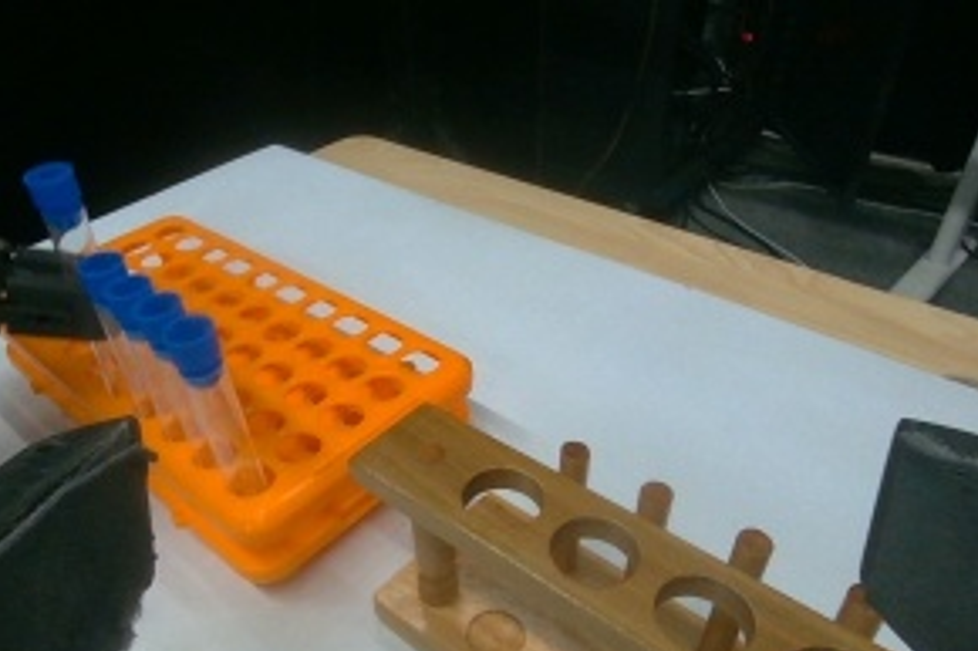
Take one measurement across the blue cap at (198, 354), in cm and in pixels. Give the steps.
Real span ~ 2.2 cm
Edges: (180, 318), (212, 382)
Apparent span = sqrt((212 - 180)**2 + (382 - 318)**2) = 72 px
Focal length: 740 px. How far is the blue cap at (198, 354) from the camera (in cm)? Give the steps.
Distance from the camera = focal length * real span / apparent span = 740 * 2.2 / 72 = 22.6 cm
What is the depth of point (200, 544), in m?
0.308
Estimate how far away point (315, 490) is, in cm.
26.4
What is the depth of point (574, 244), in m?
0.518
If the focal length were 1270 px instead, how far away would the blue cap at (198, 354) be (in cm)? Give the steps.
Distance from the camera = focal length * real span / apparent span = 1270 * 2.2 / 72 = 38.8 cm
